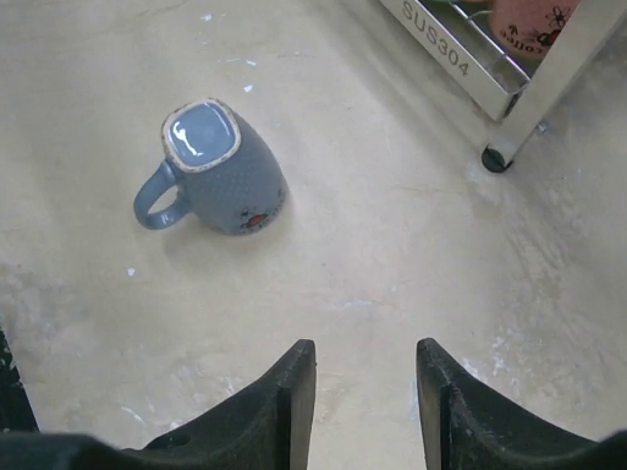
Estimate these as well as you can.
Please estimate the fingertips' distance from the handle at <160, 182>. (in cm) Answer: 20.1
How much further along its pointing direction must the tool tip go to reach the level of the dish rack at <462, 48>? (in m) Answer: 0.225
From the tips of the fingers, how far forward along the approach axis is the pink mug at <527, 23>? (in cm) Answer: 24.0
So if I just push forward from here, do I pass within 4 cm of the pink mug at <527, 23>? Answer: No.
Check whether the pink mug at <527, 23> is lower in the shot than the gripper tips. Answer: No.
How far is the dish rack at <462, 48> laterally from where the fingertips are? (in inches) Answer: 2.4 to the right
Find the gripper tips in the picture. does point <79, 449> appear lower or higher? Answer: Lower.
